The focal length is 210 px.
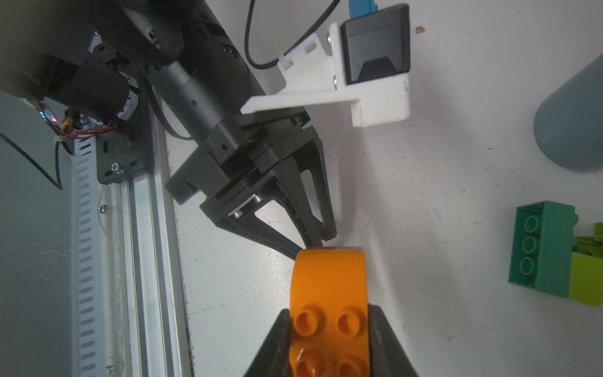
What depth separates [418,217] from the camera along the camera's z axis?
19.9 centimetres

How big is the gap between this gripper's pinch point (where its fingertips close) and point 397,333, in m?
0.13

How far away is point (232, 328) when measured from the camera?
0.21 metres

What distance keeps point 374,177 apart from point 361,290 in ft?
0.47

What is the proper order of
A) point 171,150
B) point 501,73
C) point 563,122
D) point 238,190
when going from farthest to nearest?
point 171,150 → point 501,73 → point 563,122 → point 238,190

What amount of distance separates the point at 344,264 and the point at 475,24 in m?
0.29

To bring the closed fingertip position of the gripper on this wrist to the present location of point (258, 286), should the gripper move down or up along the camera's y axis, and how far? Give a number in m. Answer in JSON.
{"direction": "down", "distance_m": 0.034}

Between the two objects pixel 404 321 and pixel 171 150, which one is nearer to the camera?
pixel 404 321

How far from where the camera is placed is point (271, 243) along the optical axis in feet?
0.50

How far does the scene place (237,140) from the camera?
0.10 m

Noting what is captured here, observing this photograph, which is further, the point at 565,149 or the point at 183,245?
the point at 183,245

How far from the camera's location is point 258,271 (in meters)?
0.22

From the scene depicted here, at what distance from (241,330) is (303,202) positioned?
153 mm

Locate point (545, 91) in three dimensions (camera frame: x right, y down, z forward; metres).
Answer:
(0.219, -0.095, 0.201)

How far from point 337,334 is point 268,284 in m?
0.15

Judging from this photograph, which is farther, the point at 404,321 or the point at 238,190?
the point at 404,321

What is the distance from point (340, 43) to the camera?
9.8cm

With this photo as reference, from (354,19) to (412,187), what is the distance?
15.1cm

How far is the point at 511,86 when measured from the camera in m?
0.21

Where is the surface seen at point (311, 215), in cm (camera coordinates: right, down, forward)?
(-0.2, 1.2, 14.7)

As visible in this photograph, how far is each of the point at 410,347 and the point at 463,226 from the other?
11.0 cm

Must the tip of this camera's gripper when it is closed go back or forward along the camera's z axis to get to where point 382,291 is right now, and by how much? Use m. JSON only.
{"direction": "forward", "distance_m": 0.099}

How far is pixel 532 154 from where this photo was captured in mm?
193

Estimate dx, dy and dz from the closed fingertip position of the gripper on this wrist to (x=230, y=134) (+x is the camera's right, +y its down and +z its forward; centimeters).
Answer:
(-4.6, -7.9, 0.7)

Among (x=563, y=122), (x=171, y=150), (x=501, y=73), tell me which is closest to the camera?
(x=563, y=122)

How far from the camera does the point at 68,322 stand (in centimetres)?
24.0

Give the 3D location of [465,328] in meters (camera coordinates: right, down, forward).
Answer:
(0.126, 0.103, 0.177)
